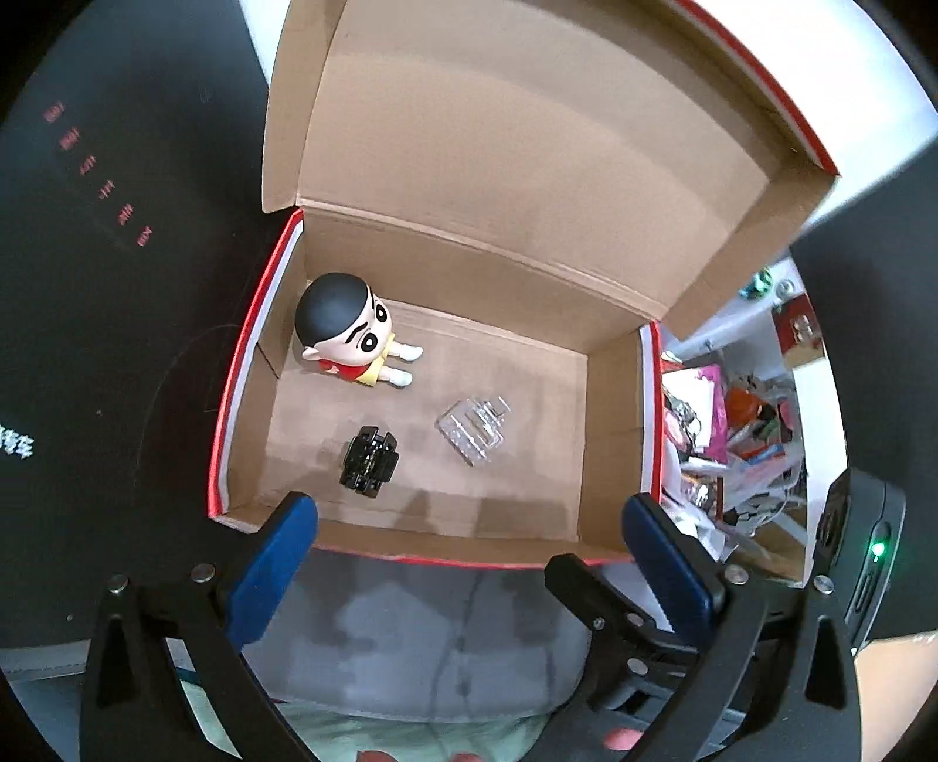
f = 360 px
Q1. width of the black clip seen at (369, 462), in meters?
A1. 0.036 meters

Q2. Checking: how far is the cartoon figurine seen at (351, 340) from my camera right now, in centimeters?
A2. 23.1 centimeters

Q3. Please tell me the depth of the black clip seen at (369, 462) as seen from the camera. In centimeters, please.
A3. 24.5 centimeters

